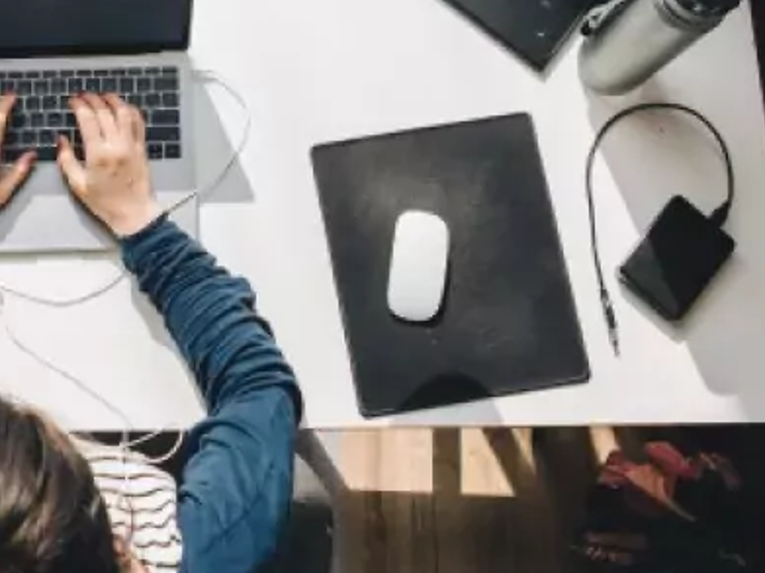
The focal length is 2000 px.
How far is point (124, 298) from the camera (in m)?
2.005
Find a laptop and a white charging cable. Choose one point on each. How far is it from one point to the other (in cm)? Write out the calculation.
Laptop: at (55, 53), depth ≈ 204.1 cm
White charging cable: at (100, 290), depth ≈ 200.6 cm
Gap in the image plane ≈ 24.4 cm
Depth gap = 204.1 − 200.6 = 3.5 cm
Straight-line distance = √(gap in the image plane² + depth gap²) = √(24.4² + 3.5²) = 24.6 cm
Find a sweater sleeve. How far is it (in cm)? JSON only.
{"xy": [229, 429], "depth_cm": 192.7}
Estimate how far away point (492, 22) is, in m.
2.056
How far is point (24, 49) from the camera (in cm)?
203.1
